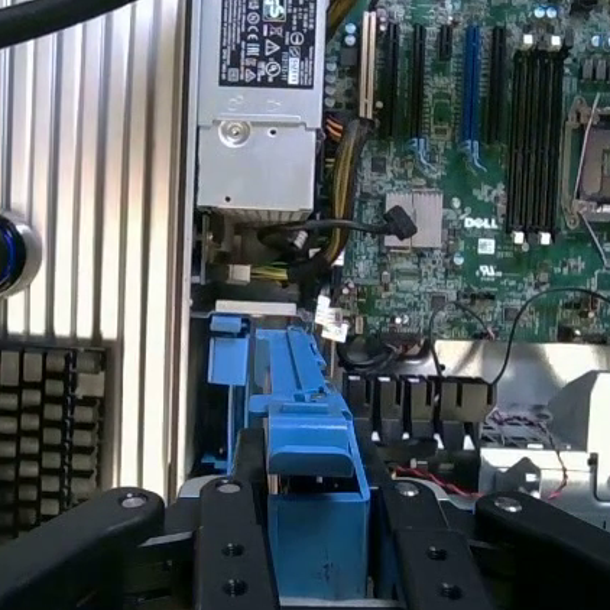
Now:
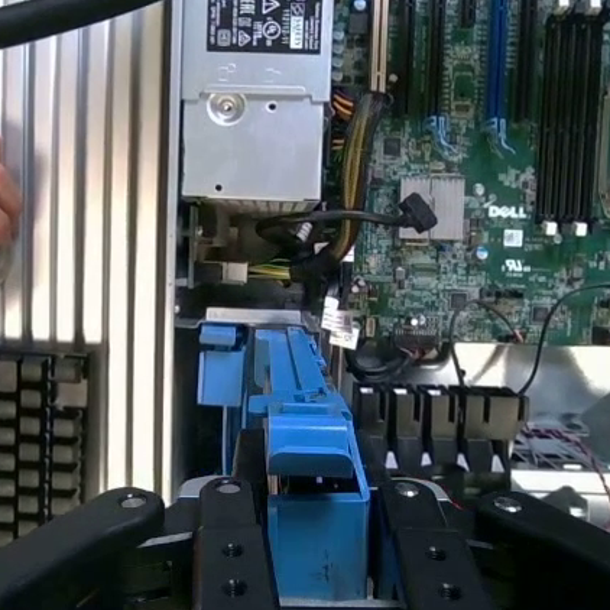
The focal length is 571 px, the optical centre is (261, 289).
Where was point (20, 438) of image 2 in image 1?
[44, 423]
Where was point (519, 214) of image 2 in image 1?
[491, 225]
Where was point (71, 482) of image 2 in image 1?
[89, 463]
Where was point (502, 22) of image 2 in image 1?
[475, 56]
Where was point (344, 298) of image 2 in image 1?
[335, 297]
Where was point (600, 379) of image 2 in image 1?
[566, 373]
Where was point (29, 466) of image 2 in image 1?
[52, 449]
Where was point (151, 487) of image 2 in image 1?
[159, 474]
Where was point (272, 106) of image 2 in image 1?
[273, 131]
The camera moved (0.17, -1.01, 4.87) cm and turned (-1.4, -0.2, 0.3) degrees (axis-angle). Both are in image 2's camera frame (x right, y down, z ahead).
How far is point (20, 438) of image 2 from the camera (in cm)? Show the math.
Same point in image 1: (44, 423)
Lens distortion: small
Without the rotation = (44, 423) rotated by (1.4, 0.2, -0.3) degrees = (48, 409)
Disparity in y = 409 − 438 = -29 px
Pixels from centre = 409 − 289 = 120 px
Depth = (focal length × move down − pixels from centre × move ahead) / disparity = (571 × (-1.01) − 120 × 4.87) / (-29) = (-576.71 − 584.4) / (-29) = -1161.11 / (-29) = 40.0 cm
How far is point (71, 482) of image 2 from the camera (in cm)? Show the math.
Same point in image 1: (89, 463)
Lens distortion: small
Without the rotation = (89, 463) rotated by (1.4, 0.2, -0.3) degrees = (93, 449)
Disparity in y = 449 − 482 = -33 px
Pixels from centre = 449 − 289 = 160 px
Depth = (focal length × move down − pixels from centre × move ahead) / disparity = (571 × (-1.01) − 160 × 4.87) / (-33) = (-576.71 − 779.2) / (-33) = -1355.91 / (-33) = 41.1 cm
